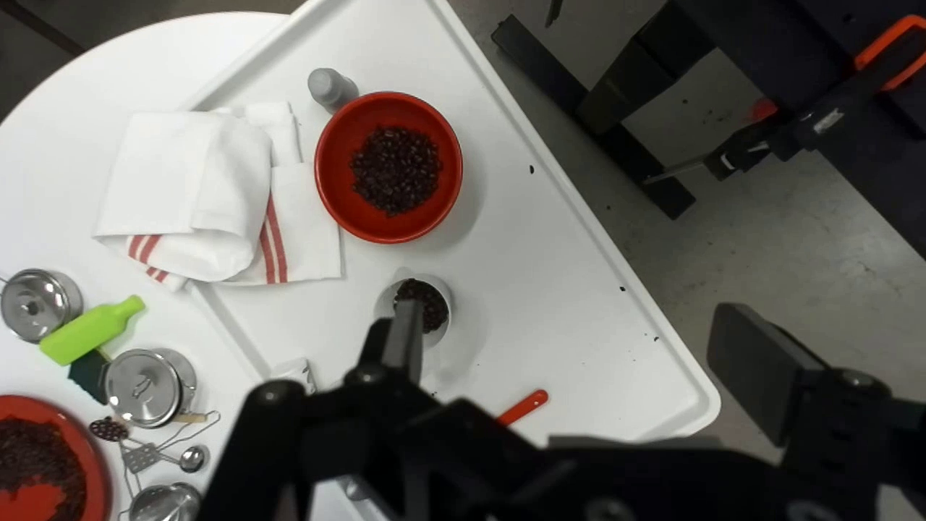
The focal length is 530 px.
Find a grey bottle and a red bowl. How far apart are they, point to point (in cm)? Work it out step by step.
Grey bottle: at (333, 87), depth ≈ 58.7 cm
Red bowl: at (334, 167), depth ≈ 61.4 cm
Gap across the image ≈ 8.3 cm
Depth gap = 61.4 − 58.7 = 2.7 cm
Total distance = √(gap across the image² + depth gap²) = √(8.3² + 2.7²) = 8.7 cm
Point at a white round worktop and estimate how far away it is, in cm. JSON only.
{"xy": [69, 137], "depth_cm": 67.6}
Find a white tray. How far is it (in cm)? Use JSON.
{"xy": [550, 238], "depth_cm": 61.9}
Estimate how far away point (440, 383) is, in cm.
65.2
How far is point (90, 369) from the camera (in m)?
0.683
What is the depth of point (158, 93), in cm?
65.8
